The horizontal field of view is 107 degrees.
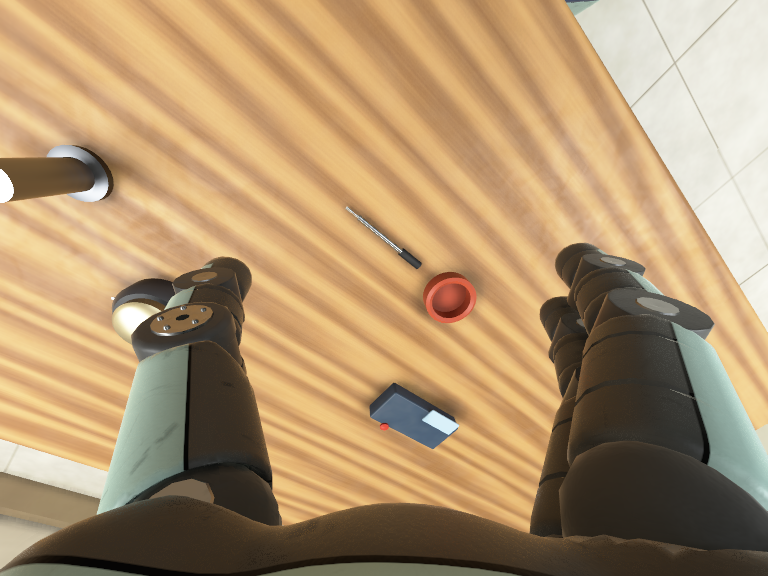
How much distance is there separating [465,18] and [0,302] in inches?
26.71

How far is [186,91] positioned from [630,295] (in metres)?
0.417

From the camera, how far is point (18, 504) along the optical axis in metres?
1.539

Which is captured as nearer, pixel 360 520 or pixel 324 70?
pixel 360 520

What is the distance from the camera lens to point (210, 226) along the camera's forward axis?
0.364m

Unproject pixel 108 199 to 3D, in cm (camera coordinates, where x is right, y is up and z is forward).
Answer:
(-33.1, 10.6, 34.0)

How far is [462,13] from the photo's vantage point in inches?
11.66

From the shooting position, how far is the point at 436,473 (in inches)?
24.80

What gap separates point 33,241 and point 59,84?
0.193m

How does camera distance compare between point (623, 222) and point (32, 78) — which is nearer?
point (32, 78)

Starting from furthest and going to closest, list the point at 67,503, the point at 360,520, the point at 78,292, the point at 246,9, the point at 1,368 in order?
the point at 67,503
the point at 1,368
the point at 78,292
the point at 246,9
the point at 360,520

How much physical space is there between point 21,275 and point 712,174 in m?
2.127

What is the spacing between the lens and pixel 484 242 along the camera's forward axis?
40.7 cm

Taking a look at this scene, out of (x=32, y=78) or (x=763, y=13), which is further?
(x=763, y=13)

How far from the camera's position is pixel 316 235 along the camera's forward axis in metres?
0.381

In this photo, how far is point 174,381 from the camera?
0.219ft

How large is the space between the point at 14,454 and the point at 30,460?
0.252 feet

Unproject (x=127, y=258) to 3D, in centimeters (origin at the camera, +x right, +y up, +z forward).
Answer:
(-33.6, 3.9, 37.1)

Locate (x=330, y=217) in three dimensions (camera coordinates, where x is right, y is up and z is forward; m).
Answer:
(-0.070, 0.093, 0.373)

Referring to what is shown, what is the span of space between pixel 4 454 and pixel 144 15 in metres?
2.496

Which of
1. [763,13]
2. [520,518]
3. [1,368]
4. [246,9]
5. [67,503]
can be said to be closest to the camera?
[246,9]

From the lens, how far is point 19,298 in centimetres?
38.1

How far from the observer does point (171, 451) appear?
5.2 centimetres
